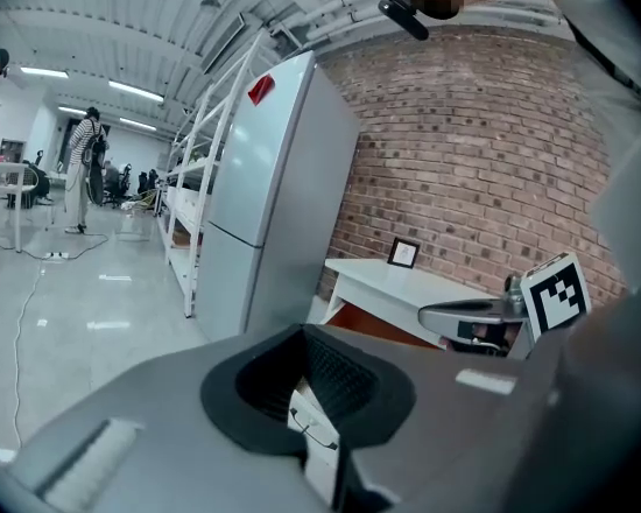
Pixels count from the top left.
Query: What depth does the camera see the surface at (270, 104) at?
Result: Approx. 54.8 centimetres
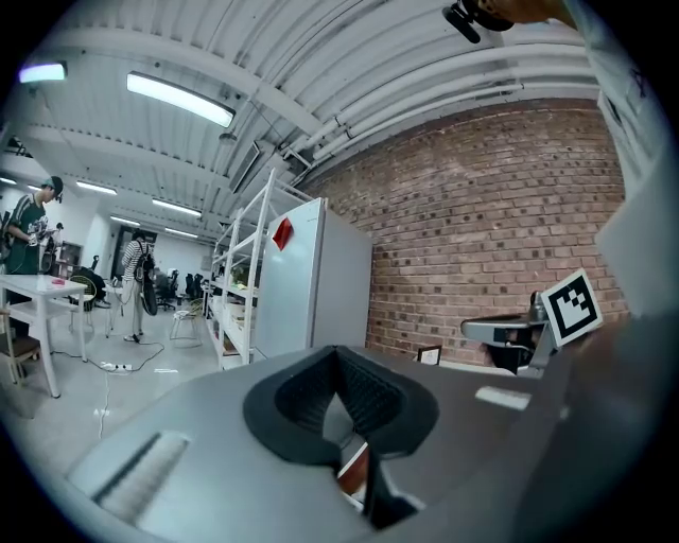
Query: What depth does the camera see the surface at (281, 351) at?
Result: Approx. 69.9 centimetres
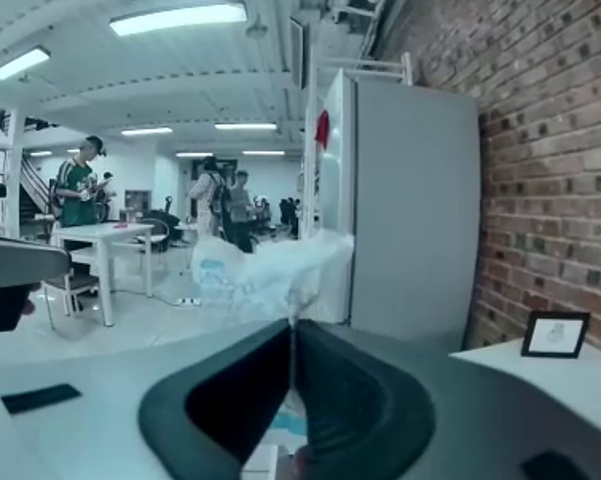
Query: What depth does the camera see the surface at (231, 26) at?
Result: Approx. 182.5 centimetres
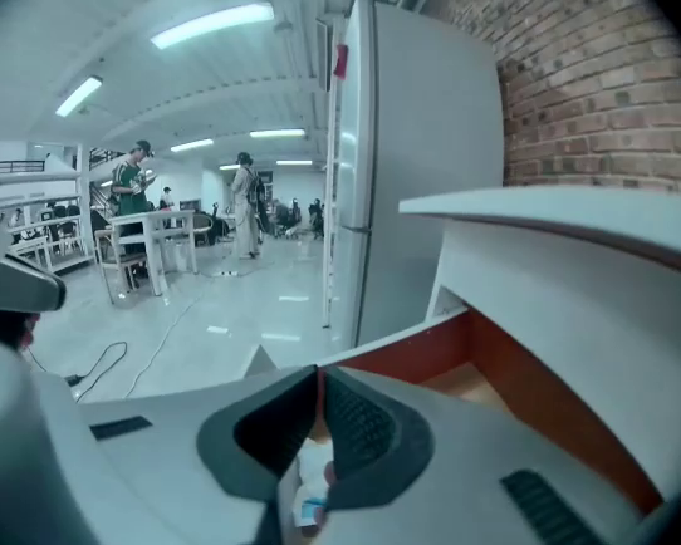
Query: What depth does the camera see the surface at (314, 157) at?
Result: Approx. 373.4 centimetres
